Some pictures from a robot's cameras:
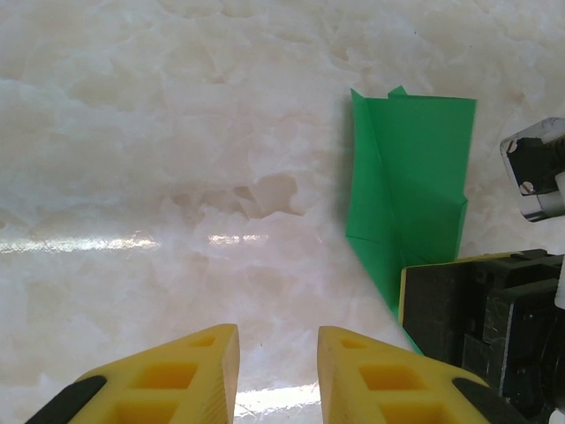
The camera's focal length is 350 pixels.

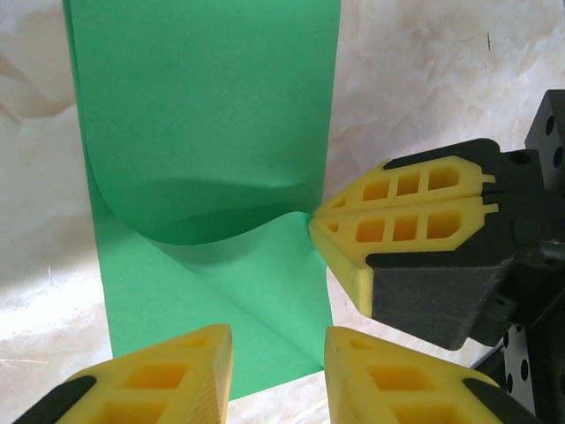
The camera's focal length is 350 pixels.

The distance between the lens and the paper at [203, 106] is 0.120m.
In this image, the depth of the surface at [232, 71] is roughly 0.122m.
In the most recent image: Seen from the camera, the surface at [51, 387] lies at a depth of 0.119m.
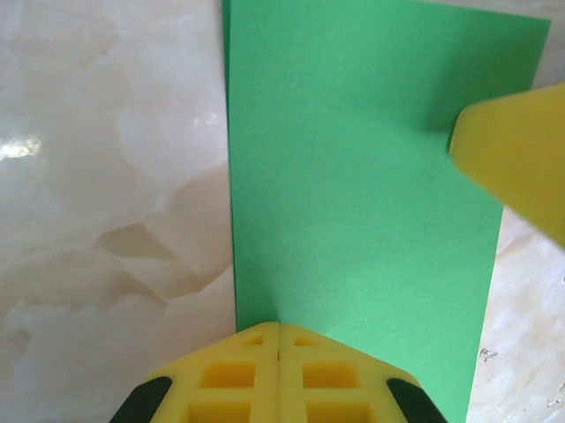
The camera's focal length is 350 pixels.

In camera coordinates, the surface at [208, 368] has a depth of 0.070m.
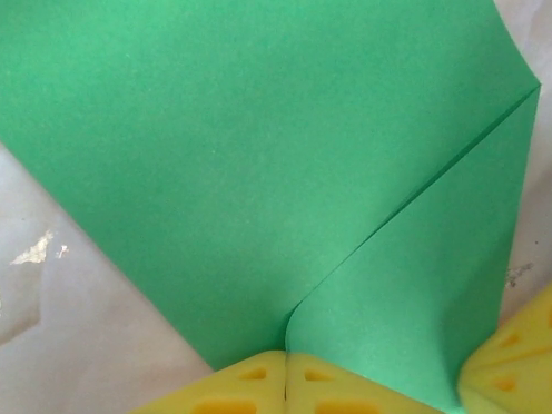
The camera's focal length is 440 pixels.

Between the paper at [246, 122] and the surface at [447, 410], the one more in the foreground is the paper at [246, 122].
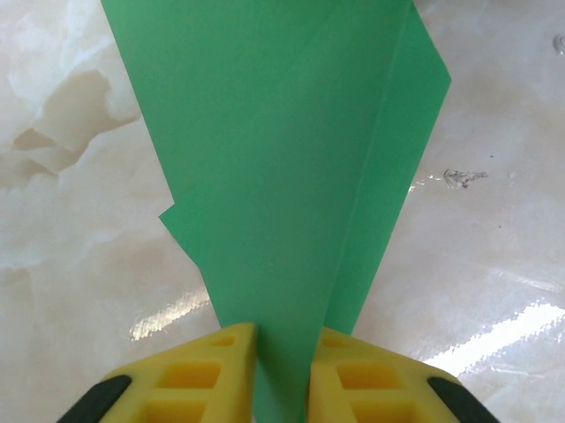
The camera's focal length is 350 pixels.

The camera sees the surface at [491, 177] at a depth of 0.104m.
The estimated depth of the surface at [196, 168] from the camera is 0.112m.
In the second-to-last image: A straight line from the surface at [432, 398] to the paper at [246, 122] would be 0.081m long.
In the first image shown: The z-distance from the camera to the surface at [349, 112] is 0.233m.
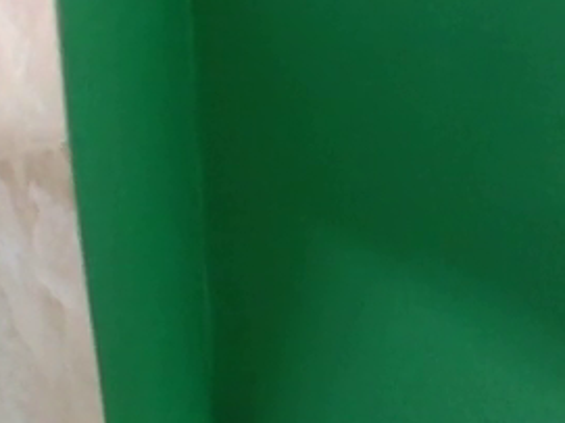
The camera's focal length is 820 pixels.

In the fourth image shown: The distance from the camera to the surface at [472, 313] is 0.106m.
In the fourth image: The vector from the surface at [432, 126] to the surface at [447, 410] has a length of 0.071m.
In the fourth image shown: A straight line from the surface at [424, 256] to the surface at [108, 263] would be 0.067m long.
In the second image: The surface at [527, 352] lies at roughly 0.106m from the camera.
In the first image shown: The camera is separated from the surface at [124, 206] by 0.196m.
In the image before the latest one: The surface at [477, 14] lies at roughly 0.108m from the camera.
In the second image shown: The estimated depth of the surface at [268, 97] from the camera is 0.133m.
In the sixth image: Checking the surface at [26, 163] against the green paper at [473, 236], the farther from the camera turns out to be the surface at [26, 163].
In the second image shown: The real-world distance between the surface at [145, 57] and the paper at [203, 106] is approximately 0.023m.
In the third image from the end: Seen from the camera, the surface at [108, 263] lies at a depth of 0.082m.
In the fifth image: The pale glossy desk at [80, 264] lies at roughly 0.116m from the camera.
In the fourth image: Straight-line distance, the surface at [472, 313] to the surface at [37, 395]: 0.097m.
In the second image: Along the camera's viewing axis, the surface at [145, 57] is 0.106m out.
